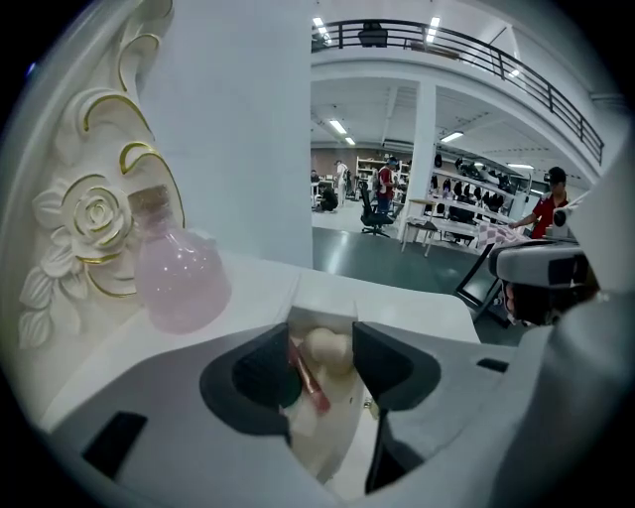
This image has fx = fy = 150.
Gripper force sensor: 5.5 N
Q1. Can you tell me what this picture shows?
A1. A gripper's dark-padded jaws are over a slim pink stick and a rounded beige item on a white surface, with a pink corked bottle beside an ornate gold-trimmed frame and people in a large workshop-like room behind.

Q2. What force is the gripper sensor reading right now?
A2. The gripper force sensor is reading 5.5 N.

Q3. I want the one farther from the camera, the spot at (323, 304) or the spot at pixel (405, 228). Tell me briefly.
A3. The spot at pixel (405, 228) is the more distant one.

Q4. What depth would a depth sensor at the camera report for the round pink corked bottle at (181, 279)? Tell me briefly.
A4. It's 8.4 cm away.

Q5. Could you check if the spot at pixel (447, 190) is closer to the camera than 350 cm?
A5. yes

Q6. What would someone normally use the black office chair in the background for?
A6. It is normally used for sitting on, for example while working at a desk.

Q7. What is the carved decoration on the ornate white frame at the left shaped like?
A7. It is shaped like a rose with leaves and curling scrolls.

